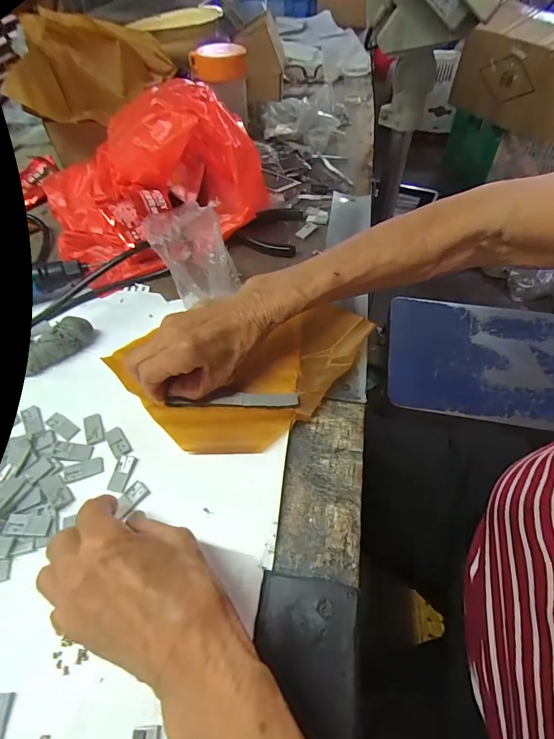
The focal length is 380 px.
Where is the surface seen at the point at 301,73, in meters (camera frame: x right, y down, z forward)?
(0.060, -0.717, 0.922)

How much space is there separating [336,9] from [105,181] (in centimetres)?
149.4

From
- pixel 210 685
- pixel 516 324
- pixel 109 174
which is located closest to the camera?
pixel 210 685

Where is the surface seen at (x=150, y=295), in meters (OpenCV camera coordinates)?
(-0.140, -0.083, 0.423)

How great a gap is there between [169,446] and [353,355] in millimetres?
171

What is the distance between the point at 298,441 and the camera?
311 millimetres

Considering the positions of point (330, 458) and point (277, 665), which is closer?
point (277, 665)

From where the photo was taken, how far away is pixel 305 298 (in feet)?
0.99

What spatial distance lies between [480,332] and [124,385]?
3.474ft

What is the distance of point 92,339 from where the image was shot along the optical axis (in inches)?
14.95

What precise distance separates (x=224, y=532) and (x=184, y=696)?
0.11 m

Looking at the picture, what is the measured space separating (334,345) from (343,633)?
21.1cm

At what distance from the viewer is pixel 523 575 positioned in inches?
9.68

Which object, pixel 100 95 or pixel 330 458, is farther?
pixel 100 95

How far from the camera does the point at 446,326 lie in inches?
42.61

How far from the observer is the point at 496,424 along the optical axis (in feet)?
3.02

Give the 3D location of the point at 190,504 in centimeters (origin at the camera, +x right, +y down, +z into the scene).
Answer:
(-6.2, 9.7, 27.5)

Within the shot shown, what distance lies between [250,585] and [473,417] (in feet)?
2.81

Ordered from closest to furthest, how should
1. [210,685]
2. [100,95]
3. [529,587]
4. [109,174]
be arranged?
[210,685], [529,587], [109,174], [100,95]

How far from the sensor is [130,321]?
1.313 feet

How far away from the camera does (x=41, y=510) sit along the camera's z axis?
0.28 meters

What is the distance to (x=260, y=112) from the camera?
72.9cm

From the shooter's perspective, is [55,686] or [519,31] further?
[519,31]
